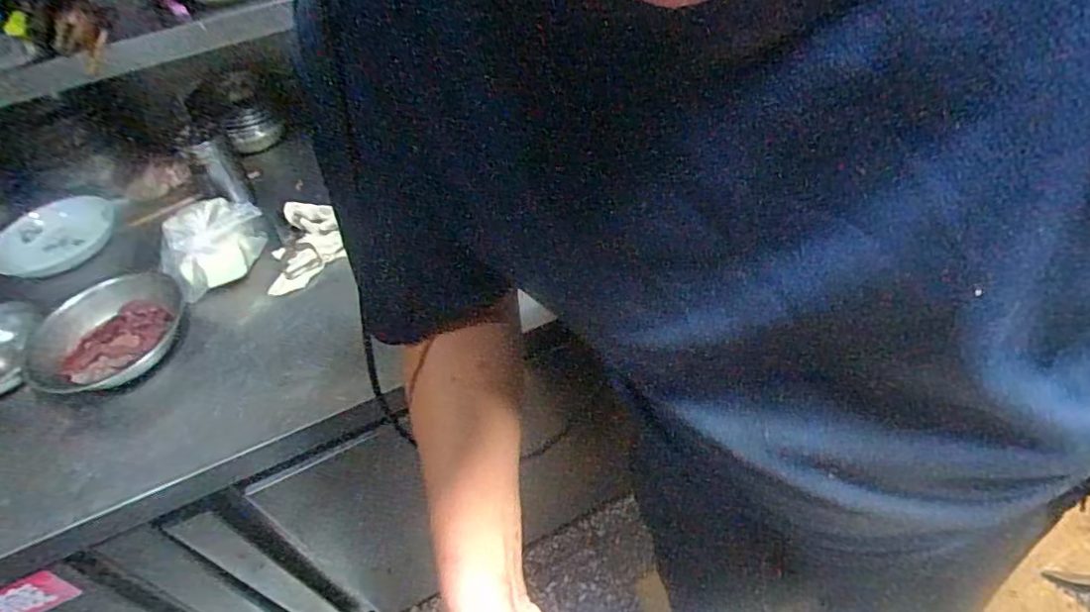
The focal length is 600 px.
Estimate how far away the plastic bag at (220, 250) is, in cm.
90.8
